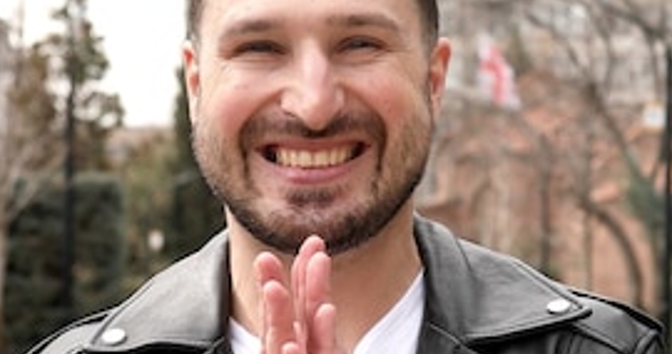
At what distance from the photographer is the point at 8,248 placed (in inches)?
762

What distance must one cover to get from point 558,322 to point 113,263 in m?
18.3

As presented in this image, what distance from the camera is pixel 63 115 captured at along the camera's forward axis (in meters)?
20.2

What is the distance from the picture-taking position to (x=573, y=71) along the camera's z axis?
122ft

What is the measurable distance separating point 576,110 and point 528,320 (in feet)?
111

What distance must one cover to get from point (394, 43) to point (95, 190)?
18259mm

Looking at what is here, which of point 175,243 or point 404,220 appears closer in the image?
point 404,220

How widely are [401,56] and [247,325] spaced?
39 cm

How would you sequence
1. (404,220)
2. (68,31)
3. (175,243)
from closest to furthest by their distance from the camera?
1. (404,220)
2. (68,31)
3. (175,243)

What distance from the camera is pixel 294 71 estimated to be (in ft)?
6.38

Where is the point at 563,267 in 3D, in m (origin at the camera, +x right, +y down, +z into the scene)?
(6.75, 2.69, 52.17)

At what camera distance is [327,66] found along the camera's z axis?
76.0 inches

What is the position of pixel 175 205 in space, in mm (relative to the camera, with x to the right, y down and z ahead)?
(-2587, 462, 28370)

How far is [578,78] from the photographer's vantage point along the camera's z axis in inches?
1303

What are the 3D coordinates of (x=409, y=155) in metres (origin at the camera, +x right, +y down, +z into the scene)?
(0.08, -0.02, 1.97)

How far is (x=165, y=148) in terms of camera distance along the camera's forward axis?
42.2 metres

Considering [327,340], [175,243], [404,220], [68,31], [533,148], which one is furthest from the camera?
[533,148]

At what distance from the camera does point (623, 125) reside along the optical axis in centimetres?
3890

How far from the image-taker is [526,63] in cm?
3528

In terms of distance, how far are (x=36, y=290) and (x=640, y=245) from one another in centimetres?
3422

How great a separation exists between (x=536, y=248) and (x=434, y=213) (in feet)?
13.9

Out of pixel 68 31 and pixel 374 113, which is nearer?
pixel 374 113
